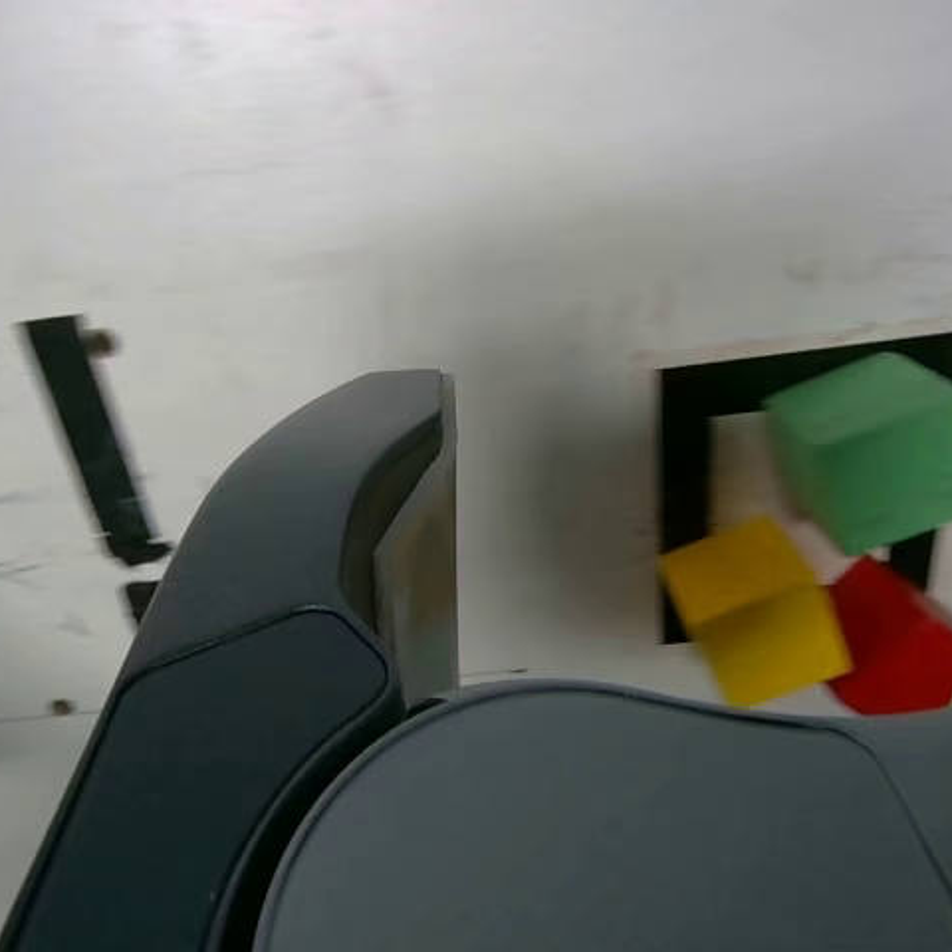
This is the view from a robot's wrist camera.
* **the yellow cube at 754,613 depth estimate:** 9.2 in
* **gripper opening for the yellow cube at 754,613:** 1.5 in
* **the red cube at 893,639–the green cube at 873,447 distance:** 2.7 in
